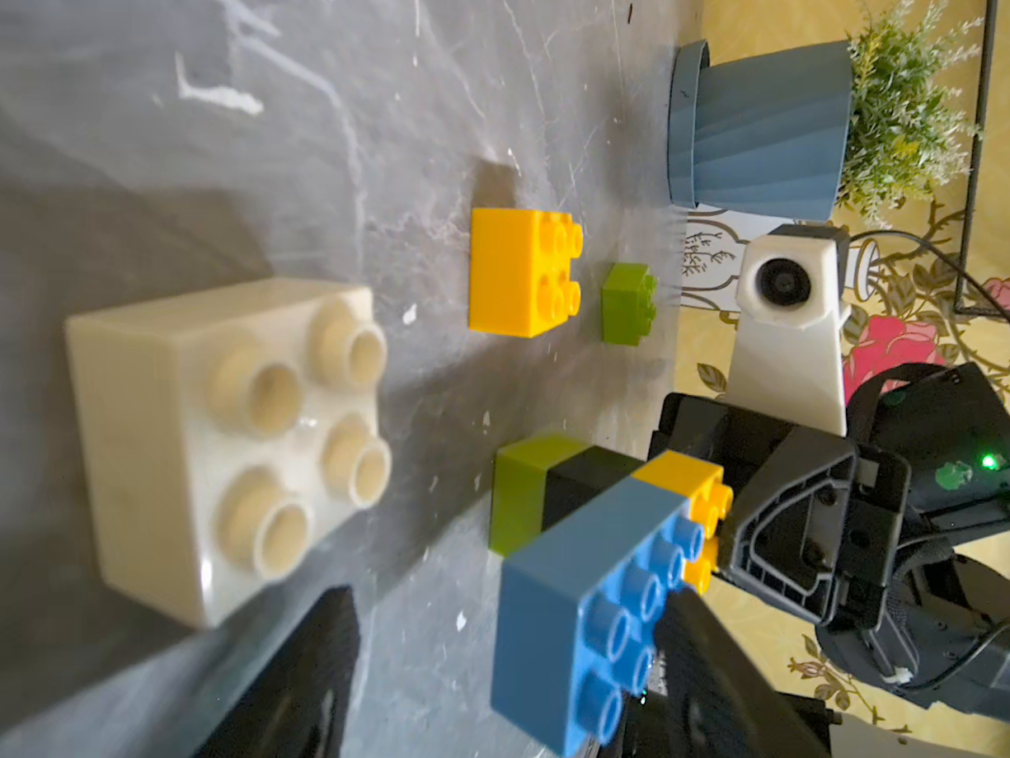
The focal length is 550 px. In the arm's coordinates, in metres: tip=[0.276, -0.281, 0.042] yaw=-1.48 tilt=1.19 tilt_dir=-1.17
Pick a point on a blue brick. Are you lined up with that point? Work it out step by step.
Blue brick: pixel (587, 586)
Where the gripper would land, going straight down: (337, 569)
Error right in the picture ≈ 0.012 m
Error up in the picture ≈ 0.002 m
Picture right, in the arm's axes = (cos(yaw), sin(yaw)) = (cos(-1.48), sin(-1.48)) = (0.091, -0.996)
Picture up, in the arm's axes = (-sin(yaw), cos(yaw)) = (0.996, 0.091)
Move = error right × picture right + error up × picture up = 0.012 × (0.091, -0.996) + 0.002 × (0.996, 0.091) = (0.003, -0.012) m
New position = tip + move = (0.276, -0.281) + (0.003, -0.012) = (0.279, -0.293) m
Length of the move = √(0.003² + (-0.012)²) = 0.012 m
Lined up (within 0.02 m)? 0.012 < 0.02, so yes
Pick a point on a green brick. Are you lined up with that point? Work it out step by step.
Green brick: pixel (526, 459)
Where the gripper would land, going straight down: (337, 569)
Error right in the picture ≈ 0.075 m
Error up in the picture ≈ -0.008 m (measured parallel to the ground, though from here the point appears above the landing spot)
Picture right, in the arm's axes = (cos(yaw), sin(yaw)) = (cos(-1.48), sin(-1.48)) = (0.091, -0.996)
Picture up, in the arm's axes = (-sin(yaw), cos(yaw)) = (0.996, 0.091)
Move = error right × picture right + error up × picture up = 0.075 × (0.091, -0.996) + (-0.008) × (0.996, 0.091) = (-0.001, -0.075) m
New position = tip + move = (0.276, -0.281) + (-0.001, -0.075) = (0.275, -0.356) m
Length of the move = √((-0.001)² + (-0.075)²) = 0.075 m
Lined up (within 0.02 m)? 0.075 ≥ 0.02, so no
